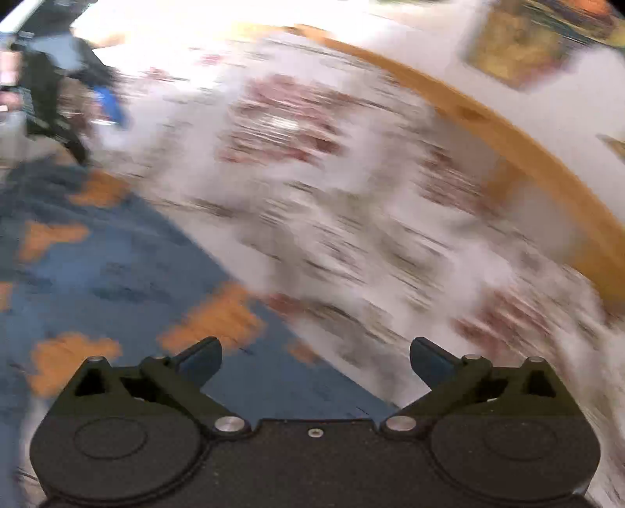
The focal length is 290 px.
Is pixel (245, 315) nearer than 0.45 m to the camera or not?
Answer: yes
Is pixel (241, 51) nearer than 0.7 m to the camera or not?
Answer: yes
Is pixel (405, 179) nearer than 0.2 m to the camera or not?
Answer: no
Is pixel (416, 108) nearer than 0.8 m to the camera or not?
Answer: yes
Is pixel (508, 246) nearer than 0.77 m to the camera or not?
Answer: yes
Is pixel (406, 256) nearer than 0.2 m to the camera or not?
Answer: no
